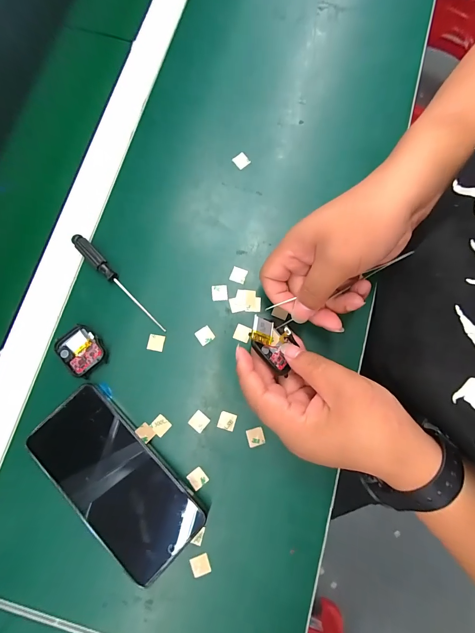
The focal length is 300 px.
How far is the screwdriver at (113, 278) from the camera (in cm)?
29.8
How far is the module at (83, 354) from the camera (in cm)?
28.6
